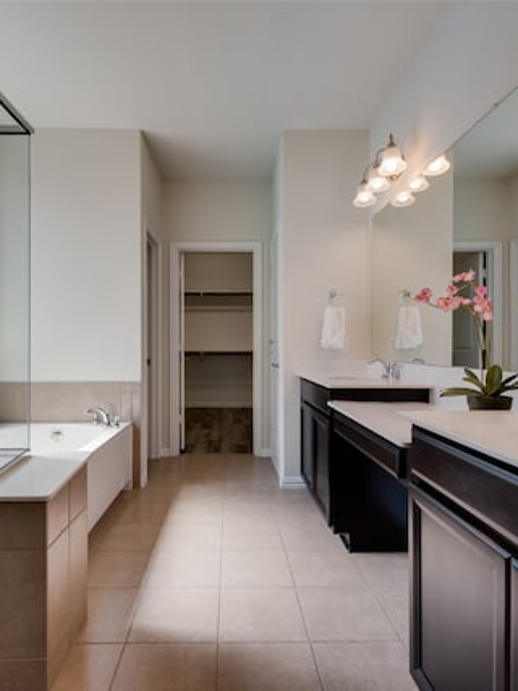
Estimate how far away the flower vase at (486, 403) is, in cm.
156.9
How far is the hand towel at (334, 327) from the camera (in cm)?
321.7
